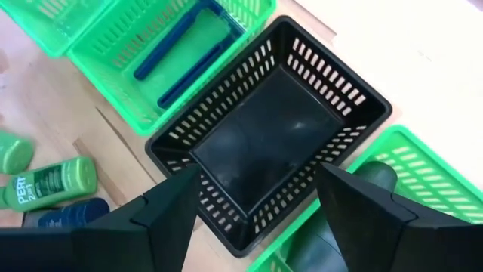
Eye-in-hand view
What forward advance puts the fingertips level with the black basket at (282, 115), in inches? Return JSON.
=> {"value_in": 5.1}
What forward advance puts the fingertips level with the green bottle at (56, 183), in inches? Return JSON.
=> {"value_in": 3.9}
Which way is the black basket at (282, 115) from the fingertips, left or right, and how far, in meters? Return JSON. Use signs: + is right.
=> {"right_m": 0.030}
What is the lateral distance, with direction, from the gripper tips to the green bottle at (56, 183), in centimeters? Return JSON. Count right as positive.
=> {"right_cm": -18.1}
